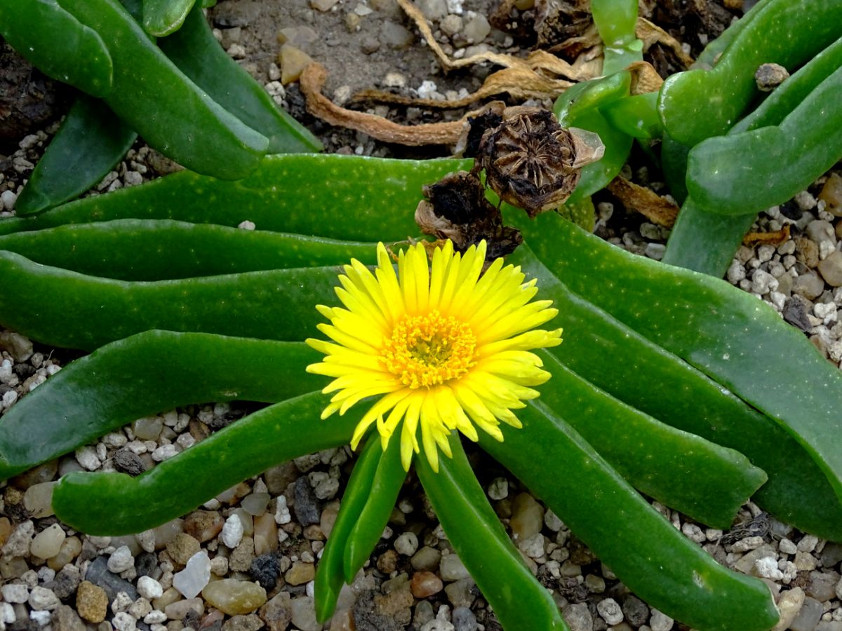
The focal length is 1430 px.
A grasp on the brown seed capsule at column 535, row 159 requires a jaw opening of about 20mm.
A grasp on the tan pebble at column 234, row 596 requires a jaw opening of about 7mm.
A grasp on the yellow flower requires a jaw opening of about 45mm.
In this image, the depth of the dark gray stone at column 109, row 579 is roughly 279mm.
